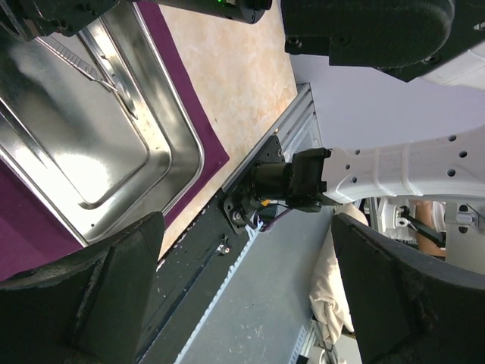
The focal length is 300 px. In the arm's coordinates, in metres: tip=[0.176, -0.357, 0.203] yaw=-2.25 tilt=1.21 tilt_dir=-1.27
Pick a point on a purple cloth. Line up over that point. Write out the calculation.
Purple cloth: pixel (34, 239)
Going straight down, the gripper lands at: (73, 208)
Error right in the picture ≈ -0.027 m
Error up in the picture ≈ -0.023 m
Picture right, in the arm's axes = (cos(yaw), sin(yaw)) = (cos(-2.25), sin(-2.25)) = (-0.628, -0.778)
Picture up, in the arm's axes = (-sin(yaw), cos(yaw)) = (0.778, -0.628)
Move = error right × picture right + error up × picture up = -0.027 × (-0.628, -0.778) + (-0.023) × (0.778, -0.628) = (-0.001, 0.035) m
Target = tip + move = (0.176, -0.357) + (-0.001, 0.035) = (0.175, -0.322) m
Distance to move = √((-0.001)² + 0.035²) = 0.035 m
Lined up already (within 0.02 m)? 0.035 ≥ 0.02, so no
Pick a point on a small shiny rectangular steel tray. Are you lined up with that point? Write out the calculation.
Small shiny rectangular steel tray: pixel (104, 167)
Going straight down, the gripper lands at: (73, 208)
Error right in the picture ≈ 0.030 m
Error up in the picture ≈ 0.039 m
Picture right, in the arm's axes = (cos(yaw), sin(yaw)) = (cos(-2.25), sin(-2.25)) = (-0.628, -0.778)
Picture up, in the arm's axes = (-sin(yaw), cos(yaw)) = (0.778, -0.628)
Move = error right × picture right + error up × picture up = 0.030 × (-0.628, -0.778) + 0.039 × (0.778, -0.628) = (0.012, -0.048) m
Target = tip + move = (0.176, -0.357) + (0.012, -0.048) = (0.188, -0.405) m
Distance to move = √(0.012² + (-0.048)²) = 0.049 m
Lined up (within 0.02 m)? 0.049 ≥ 0.02, so no
